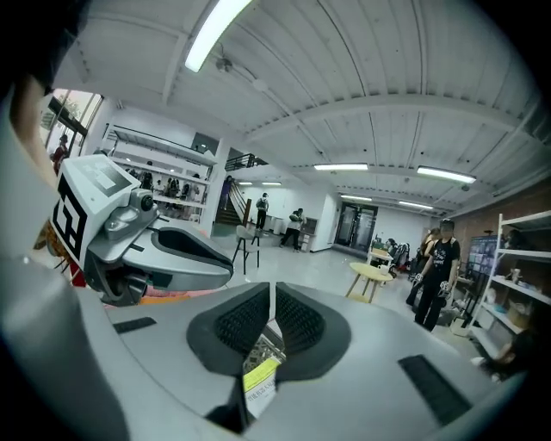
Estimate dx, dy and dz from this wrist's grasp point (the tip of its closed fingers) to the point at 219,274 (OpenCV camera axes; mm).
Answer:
(-43, -3, 2)

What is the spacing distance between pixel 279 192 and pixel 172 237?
223.80 inches

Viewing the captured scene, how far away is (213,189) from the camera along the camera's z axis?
259.4 centimetres

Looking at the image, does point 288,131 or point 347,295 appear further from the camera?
point 288,131

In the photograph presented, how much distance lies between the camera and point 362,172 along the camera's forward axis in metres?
3.182

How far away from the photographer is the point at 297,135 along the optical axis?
8.165ft

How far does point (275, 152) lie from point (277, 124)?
1385mm

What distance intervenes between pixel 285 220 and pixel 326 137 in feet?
11.971

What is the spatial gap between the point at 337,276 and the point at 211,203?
342.2 cm

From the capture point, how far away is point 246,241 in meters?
2.703

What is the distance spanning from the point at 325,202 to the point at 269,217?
2.434m

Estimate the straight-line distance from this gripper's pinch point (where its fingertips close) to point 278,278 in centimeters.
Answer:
243.8

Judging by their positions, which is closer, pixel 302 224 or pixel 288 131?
pixel 288 131

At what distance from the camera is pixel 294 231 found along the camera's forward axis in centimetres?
449.5

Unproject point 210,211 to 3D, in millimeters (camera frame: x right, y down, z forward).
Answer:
(-1362, -173, 2644)

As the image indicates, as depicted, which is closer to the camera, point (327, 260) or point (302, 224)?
point (327, 260)

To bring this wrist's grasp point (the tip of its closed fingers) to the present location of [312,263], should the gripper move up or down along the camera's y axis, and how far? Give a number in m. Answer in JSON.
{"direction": "down", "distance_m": 1.196}

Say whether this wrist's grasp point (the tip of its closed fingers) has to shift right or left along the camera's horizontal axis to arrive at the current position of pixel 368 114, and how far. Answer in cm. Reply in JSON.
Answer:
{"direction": "right", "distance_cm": 142.4}

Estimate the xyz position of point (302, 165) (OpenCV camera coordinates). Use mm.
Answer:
(931, -1733, 3977)

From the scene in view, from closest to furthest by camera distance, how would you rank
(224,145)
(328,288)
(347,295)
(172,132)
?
(347,295) < (328,288) < (224,145) < (172,132)

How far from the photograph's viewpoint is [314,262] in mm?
3644

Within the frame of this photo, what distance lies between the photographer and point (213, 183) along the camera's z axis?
255.9 cm

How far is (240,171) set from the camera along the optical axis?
572.3cm

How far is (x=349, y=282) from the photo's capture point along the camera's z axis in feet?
8.579

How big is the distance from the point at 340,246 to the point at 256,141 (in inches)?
202.57

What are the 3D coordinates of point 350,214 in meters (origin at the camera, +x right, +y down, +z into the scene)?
(3.277, -0.194, 5.071)

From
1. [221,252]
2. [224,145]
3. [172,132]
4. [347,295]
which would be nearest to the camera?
[221,252]
